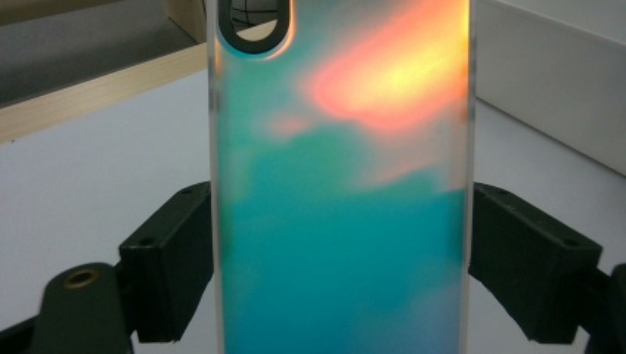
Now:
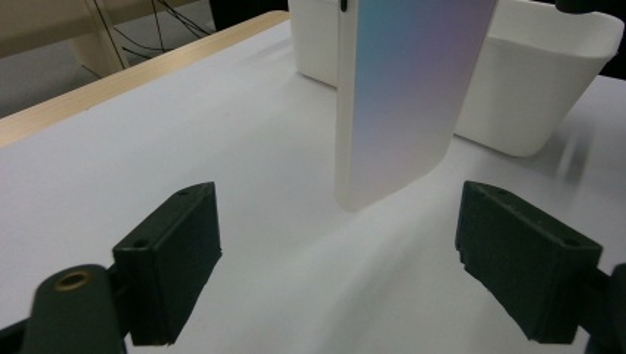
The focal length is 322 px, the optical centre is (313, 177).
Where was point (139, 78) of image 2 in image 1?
hidden
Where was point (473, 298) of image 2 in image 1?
hidden
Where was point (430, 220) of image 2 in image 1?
hidden
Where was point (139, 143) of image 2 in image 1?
hidden
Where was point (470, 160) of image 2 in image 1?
[579, 174]
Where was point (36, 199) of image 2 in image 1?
[179, 141]
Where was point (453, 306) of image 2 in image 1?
hidden
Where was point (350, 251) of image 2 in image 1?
hidden
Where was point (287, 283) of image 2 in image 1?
hidden
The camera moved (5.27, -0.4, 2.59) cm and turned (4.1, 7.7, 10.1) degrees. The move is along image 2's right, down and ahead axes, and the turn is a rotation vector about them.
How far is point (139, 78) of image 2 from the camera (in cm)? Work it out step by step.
Same point in image 1: hidden, so can't triangulate
Depth by eye ≈ 41.9 cm
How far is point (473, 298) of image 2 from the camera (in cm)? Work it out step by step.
Same point in image 1: hidden, so can't triangulate
Depth by eye ≈ 19.3 cm
